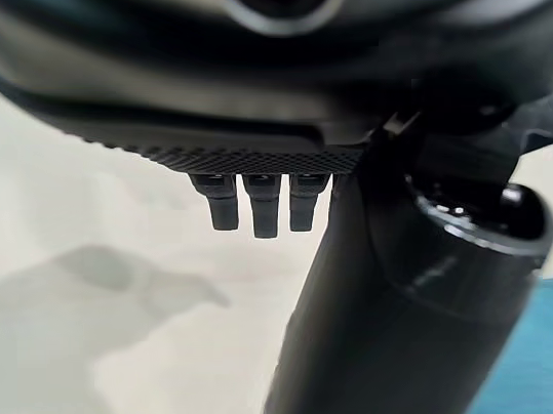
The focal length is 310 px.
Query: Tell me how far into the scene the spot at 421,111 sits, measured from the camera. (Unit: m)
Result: 0.061 m
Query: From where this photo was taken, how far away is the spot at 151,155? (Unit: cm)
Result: 8.2 cm
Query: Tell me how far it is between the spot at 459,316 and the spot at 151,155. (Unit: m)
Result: 0.084 m
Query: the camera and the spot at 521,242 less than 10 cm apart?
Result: yep
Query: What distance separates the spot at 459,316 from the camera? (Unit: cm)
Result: 6.8 cm
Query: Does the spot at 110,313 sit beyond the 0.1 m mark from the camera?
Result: yep
